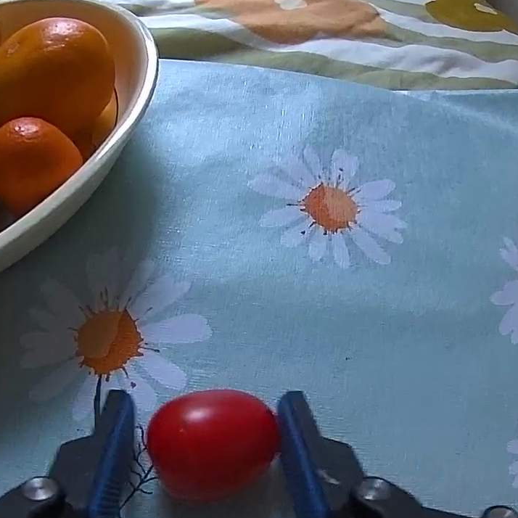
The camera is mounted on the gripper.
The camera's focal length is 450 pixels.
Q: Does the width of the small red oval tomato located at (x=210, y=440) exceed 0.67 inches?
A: yes
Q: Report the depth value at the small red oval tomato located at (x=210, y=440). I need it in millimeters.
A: Approximately 104 millimeters.
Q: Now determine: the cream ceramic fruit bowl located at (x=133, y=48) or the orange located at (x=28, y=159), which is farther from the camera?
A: The cream ceramic fruit bowl is farther.
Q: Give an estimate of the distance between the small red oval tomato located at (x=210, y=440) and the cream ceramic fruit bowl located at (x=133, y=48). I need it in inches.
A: Around 6.2 inches.
